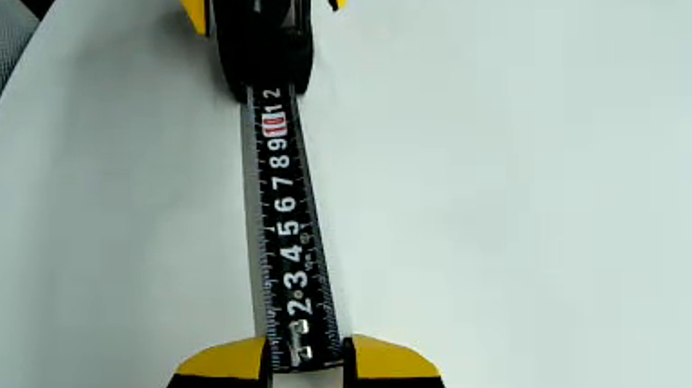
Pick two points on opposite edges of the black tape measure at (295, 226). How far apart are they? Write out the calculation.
Real span ~ 2.3 cm
Endpoints: (258, 234), (316, 223)
Span in pixels = sqrt((316 - 258)**2 + (234 - 223)**2) = 59 px
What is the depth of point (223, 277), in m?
0.142
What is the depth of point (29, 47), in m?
0.228
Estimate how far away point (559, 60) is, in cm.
22.2
